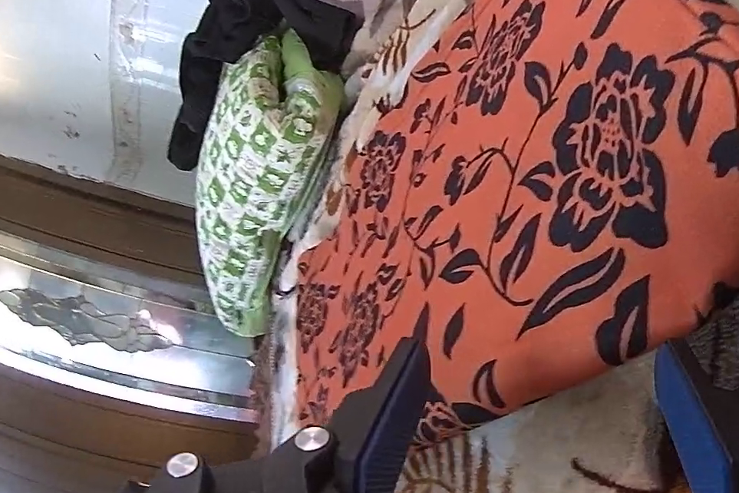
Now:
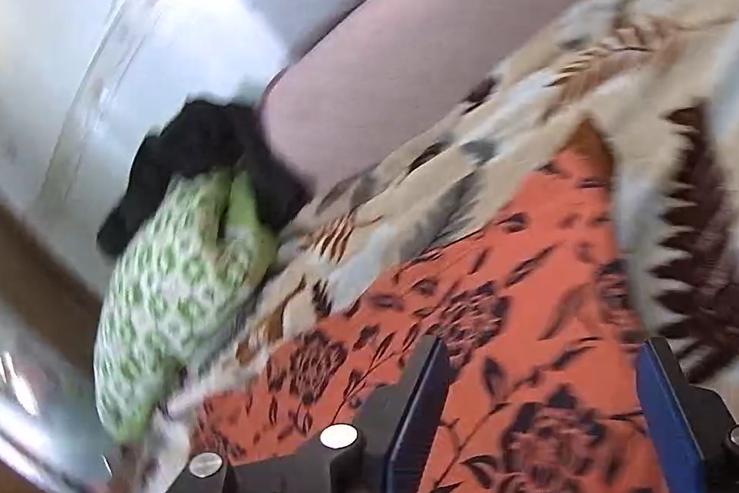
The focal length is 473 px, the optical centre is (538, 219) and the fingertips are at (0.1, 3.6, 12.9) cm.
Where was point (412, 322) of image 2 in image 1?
[459, 79]
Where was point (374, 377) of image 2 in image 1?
[433, 147]
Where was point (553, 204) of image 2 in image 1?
out of view
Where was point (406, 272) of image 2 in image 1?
[446, 35]
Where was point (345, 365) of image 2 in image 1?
[406, 151]
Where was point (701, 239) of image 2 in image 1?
out of view
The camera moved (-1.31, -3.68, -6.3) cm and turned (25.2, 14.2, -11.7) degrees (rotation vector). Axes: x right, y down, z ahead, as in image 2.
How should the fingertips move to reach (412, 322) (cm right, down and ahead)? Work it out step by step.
In image 1: (459, 79)
Lens distortion: too large to triangulate
Depth by eye ~ 32.7 cm
Right of the camera ~ -9.1 cm
Down from the camera ~ 7.5 cm
Offset = (right, down, depth) - fingertips = (-9.1, 7.5, 32.7) - (0.1, 3.6, 12.9) = (-9.2, 3.9, 19.8) cm
Between the fingers? no
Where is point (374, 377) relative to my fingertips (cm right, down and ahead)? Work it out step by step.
In image 1: (433, 147)
Lens distortion: too large to triangulate
Depth by eye ~ 30.1 cm
Right of the camera ~ -11.4 cm
Down from the camera ~ 11.0 cm
Offset = (right, down, depth) - fingertips = (-11.4, 11.0, 30.1) - (0.1, 3.6, 12.9) = (-11.5, 7.4, 17.2) cm
Between the fingers? no
